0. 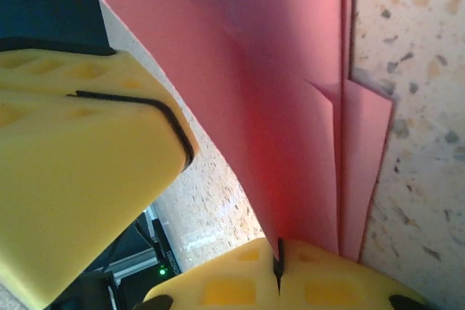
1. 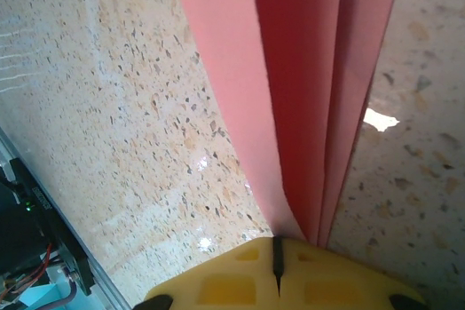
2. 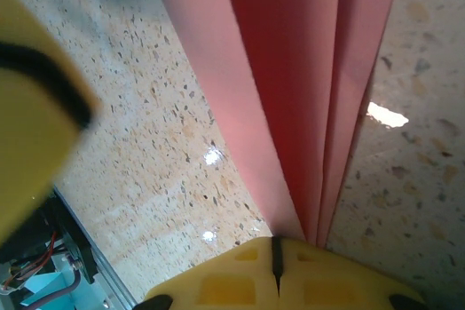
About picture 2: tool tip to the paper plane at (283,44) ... 5.8 cm
